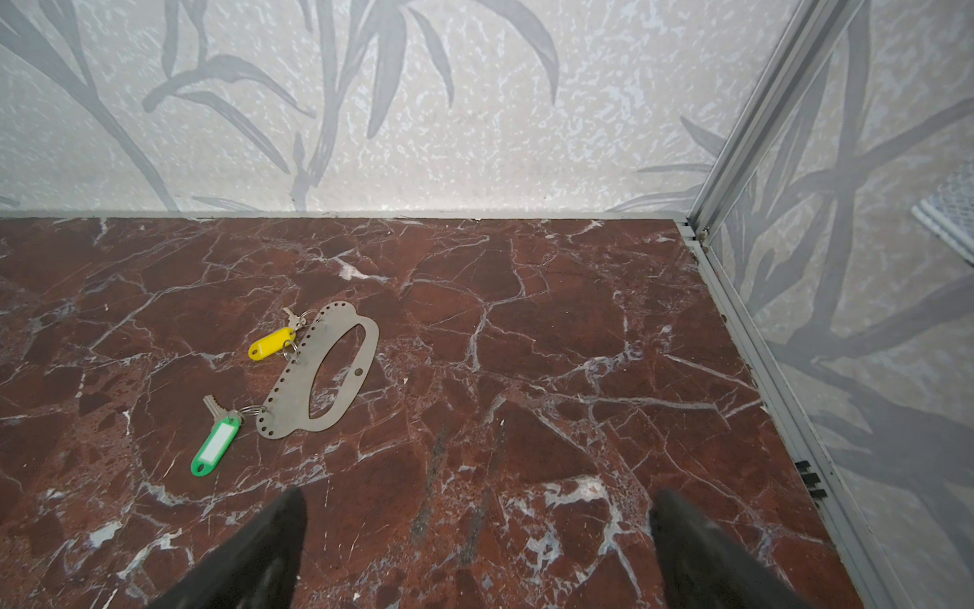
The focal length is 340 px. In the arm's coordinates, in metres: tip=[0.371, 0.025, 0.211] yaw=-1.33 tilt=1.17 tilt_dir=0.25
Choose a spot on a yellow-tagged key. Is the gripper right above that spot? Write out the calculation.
Yellow-tagged key: at (271, 343)
Going straight down, the gripper lands at: (479, 574)
Gap right in the picture: about -0.217 m
Gap up in the picture: about 0.187 m
Picture right, in the arm's axes = (cos(yaw), sin(yaw)) = (cos(-1.33), sin(-1.33)) = (0.238, -0.971)
Picture up, in the arm's axes = (-sin(yaw), cos(yaw)) = (0.971, 0.238)
Move = gap right * picture right + gap up * picture up = -0.217 * (0.238, -0.971) + 0.187 * (0.971, 0.238) = (0.130, 0.255) m
Goal = tip + move = (0.371, 0.025) + (0.130, 0.255) = (0.501, 0.280) m
Length of the move = sqrt(0.130^2 + 0.255^2) = 0.286 m
Lined up (within 0.02 m)? 0.286 >= 0.02, so no
